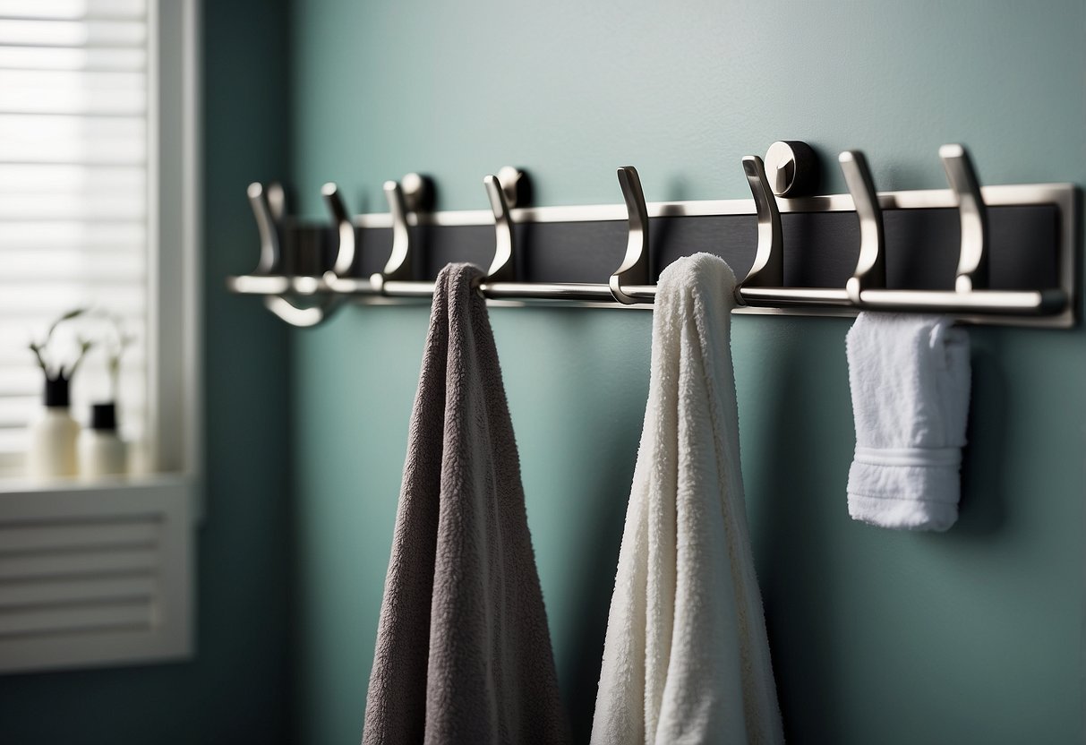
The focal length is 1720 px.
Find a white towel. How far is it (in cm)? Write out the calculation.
Pixel: (907, 419)
Edges: (907, 528), (909, 315)
Span in pixels = sqrt((909 - 907)**2 + (528 - 315)**2) = 213 px
Real span ~ 17.9 cm
Distance from the camera = focal length * real span / span in pixels = 1720 * 17.9 / 213 = 144.5 cm
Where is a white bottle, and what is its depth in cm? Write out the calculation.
Pixel: (54, 435)
Edges: (49, 478), (60, 378)
Span in pixels = sqrt((60 - 49)**2 + (478 - 378)**2) = 101 px
Real span ~ 14.2 cm
Distance from the camera = focal length * real span / span in pixels = 1720 * 14.2 / 101 = 241.8 cm
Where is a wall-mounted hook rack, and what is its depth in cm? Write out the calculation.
Pixel: (757, 239)
Edges: (229, 285), (1076, 245)
Span in pixels = sqrt((1076 - 229)**2 + (285 - 245)**2) = 848 px
Real span ~ 78.2 cm
Distance from the camera = focal length * real span / span in pixels = 1720 * 78.2 / 848 = 158.6 cm
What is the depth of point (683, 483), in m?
1.57
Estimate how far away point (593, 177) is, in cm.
187.0
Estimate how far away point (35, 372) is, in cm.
248.1
